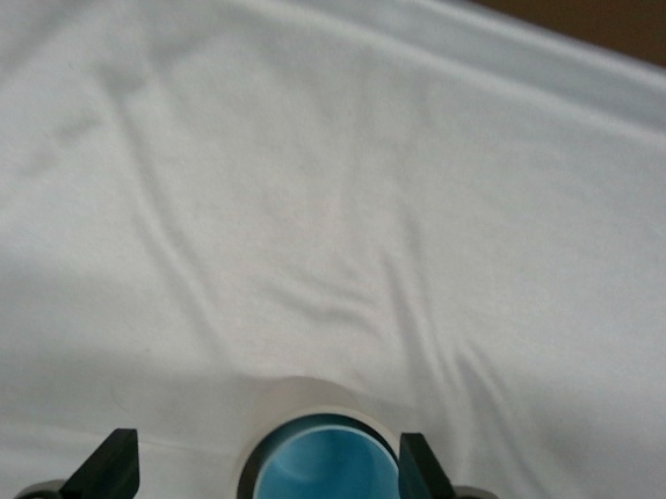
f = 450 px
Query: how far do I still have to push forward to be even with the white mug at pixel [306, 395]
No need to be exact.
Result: Around 14cm forward.
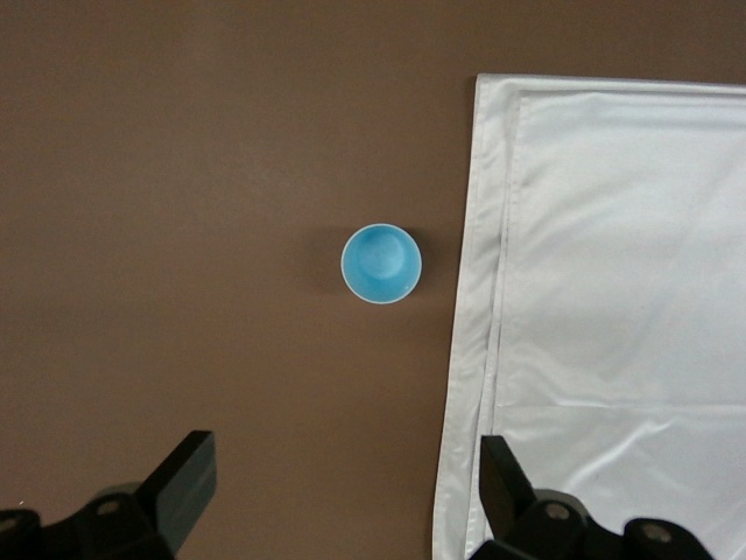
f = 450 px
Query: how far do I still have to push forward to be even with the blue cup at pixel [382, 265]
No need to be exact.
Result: Around 35cm forward.
